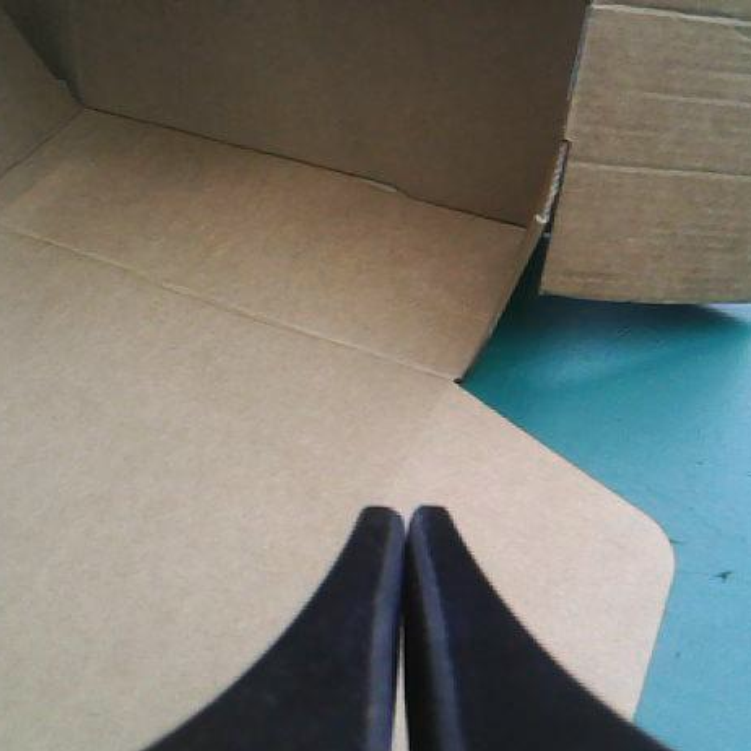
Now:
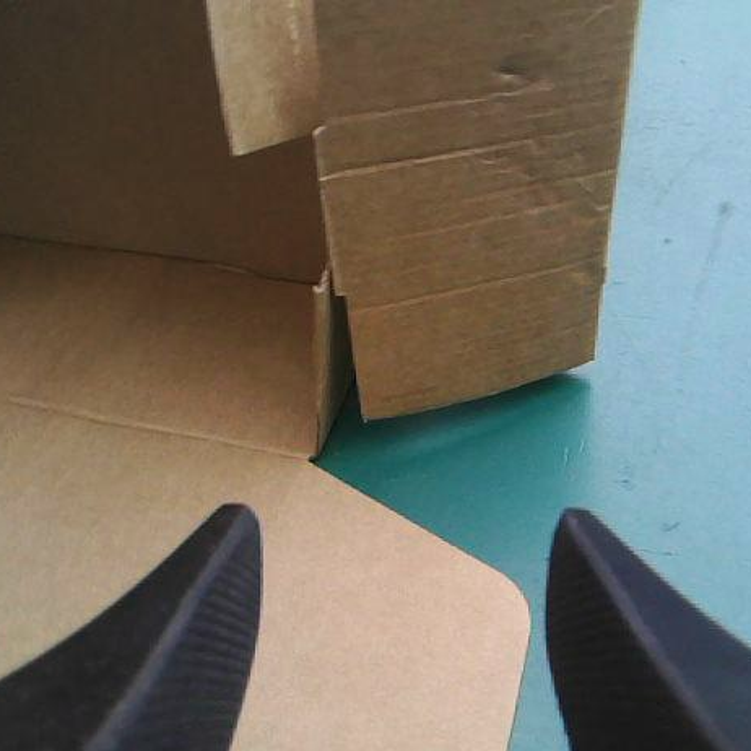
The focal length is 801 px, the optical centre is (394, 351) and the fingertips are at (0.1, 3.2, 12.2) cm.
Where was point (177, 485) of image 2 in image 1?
[325, 386]
